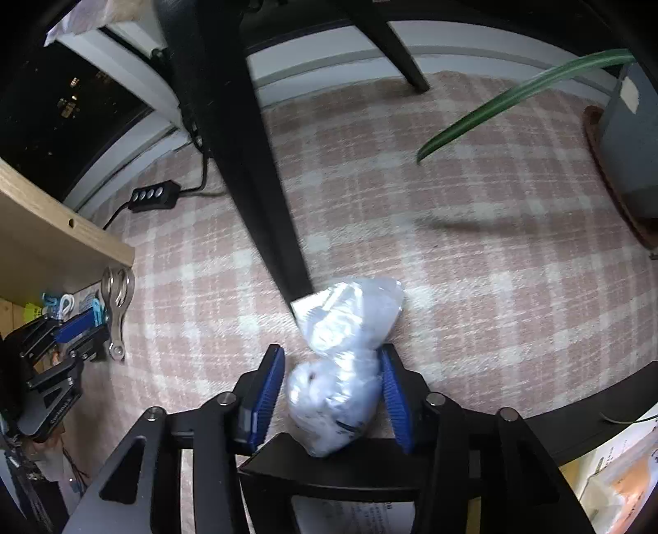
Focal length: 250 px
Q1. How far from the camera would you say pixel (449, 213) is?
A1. around 5.4 in

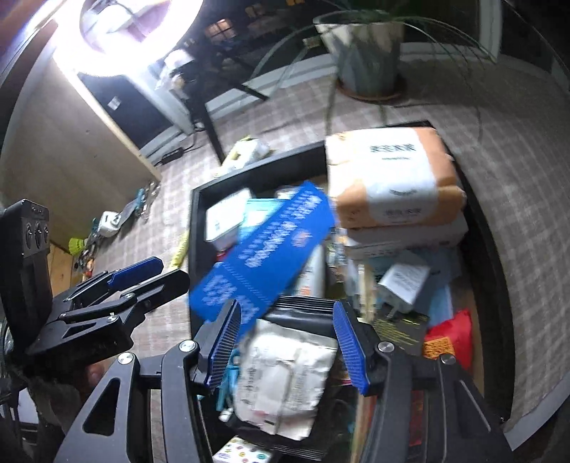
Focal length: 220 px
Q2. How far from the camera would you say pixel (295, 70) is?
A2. around 14.0 in

